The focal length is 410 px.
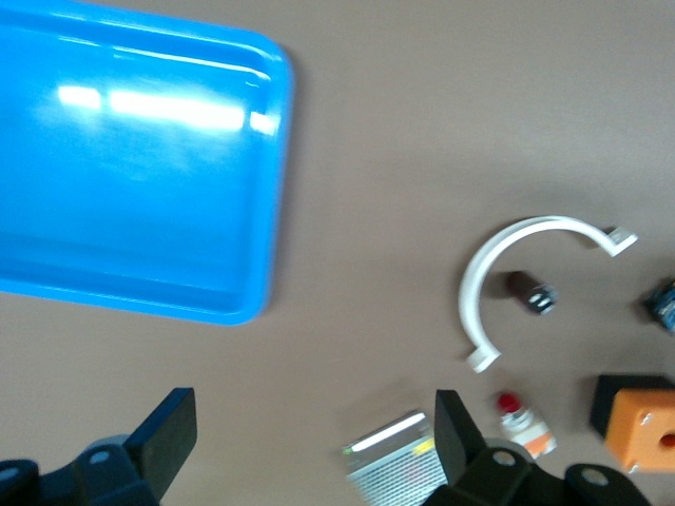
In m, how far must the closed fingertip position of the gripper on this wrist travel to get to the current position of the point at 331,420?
0.324

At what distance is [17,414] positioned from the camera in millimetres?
462

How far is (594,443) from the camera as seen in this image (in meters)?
0.473

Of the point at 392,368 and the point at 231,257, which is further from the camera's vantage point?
the point at 392,368

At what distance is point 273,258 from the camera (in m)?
0.412

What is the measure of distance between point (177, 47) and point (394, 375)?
0.382 meters

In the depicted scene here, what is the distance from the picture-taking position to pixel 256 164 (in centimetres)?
38.5

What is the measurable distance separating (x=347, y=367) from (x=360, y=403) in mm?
48

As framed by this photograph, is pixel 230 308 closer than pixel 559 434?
Yes

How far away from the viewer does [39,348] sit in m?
0.439

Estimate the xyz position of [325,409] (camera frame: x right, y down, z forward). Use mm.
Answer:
(-18, 172, 460)

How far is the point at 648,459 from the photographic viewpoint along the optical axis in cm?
40.2

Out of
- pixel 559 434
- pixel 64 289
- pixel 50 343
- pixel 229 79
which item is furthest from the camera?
pixel 559 434

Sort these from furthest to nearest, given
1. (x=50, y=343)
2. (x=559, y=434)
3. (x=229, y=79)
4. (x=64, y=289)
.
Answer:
(x=559, y=434) > (x=50, y=343) > (x=64, y=289) > (x=229, y=79)

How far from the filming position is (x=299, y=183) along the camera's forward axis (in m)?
0.391

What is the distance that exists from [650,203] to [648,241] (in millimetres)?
39

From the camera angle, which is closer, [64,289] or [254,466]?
[64,289]

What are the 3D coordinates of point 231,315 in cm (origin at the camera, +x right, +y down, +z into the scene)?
(-10.6, 5.7, 39.7)

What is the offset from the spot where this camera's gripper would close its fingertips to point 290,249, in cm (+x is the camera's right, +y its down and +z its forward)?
(-4.0, -7.0, 24.5)

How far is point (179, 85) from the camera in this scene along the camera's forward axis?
1.202 ft

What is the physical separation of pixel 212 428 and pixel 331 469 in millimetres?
148

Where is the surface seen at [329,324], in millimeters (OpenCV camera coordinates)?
(-12, 70, 432)

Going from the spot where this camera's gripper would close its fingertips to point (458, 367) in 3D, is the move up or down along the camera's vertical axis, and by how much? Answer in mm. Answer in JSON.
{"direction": "down", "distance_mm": 58}

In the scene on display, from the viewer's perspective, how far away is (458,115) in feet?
1.228

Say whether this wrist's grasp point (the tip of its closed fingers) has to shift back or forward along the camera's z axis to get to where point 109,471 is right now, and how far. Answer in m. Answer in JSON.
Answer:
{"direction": "back", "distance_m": 0.066}

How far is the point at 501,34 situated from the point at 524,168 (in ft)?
0.395

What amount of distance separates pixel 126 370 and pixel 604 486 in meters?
0.468
